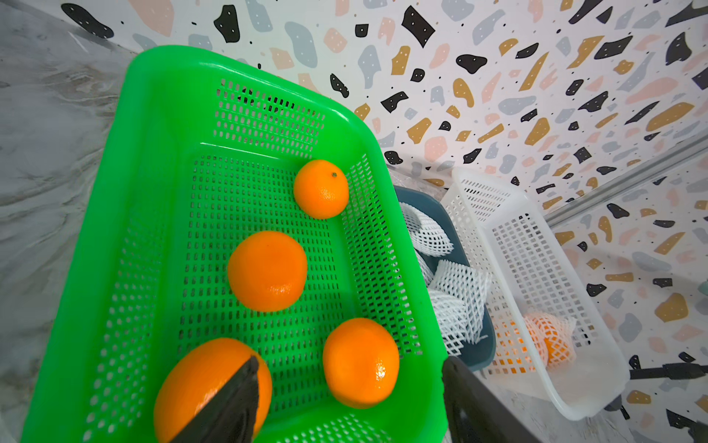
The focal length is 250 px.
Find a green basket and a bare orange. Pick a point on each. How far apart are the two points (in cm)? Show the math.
Green basket: pixel (217, 131), depth: about 29.8 cm
Bare orange: pixel (266, 270), depth: about 22.0 cm
Difference across the image: about 16.7 cm
Depth difference = 29.8 - 22.0 = 7.8 cm
Distance = sqrt(difference across the image^2 + depth difference^2) = sqrt(16.7^2 + 7.8^2) = 18.4 cm
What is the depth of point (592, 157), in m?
0.55
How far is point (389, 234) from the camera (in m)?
0.28
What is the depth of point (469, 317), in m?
0.32
